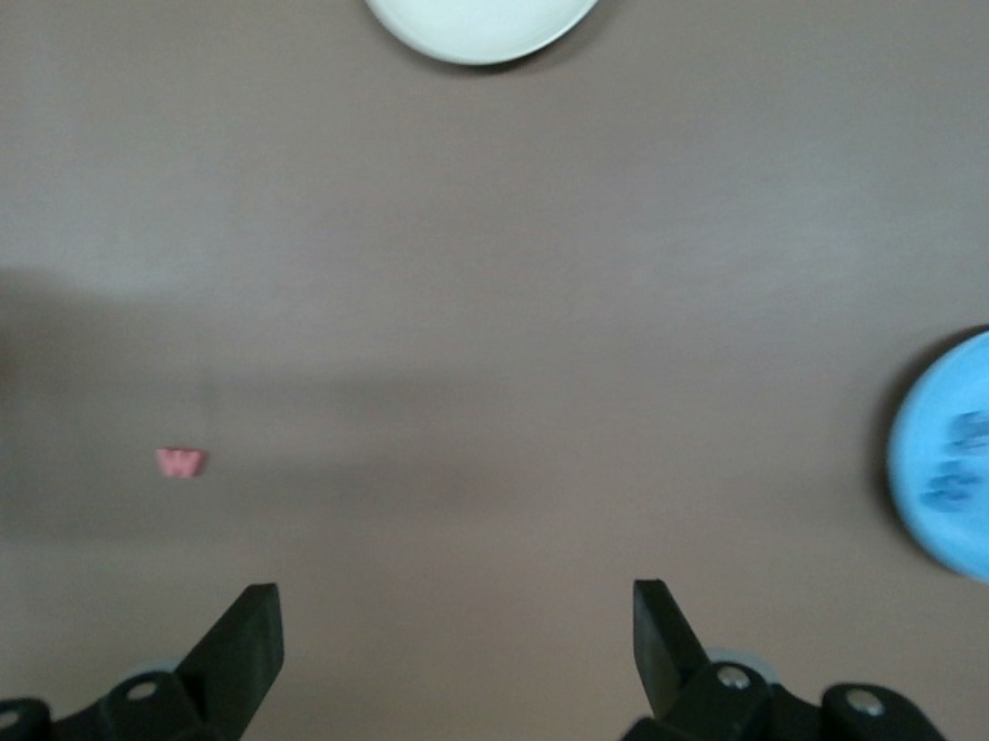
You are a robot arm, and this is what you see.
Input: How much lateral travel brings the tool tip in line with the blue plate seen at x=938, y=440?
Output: 13.4 inches right
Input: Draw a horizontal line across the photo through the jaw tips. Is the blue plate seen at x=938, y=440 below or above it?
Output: above
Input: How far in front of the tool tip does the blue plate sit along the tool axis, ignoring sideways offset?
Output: 10.7 inches
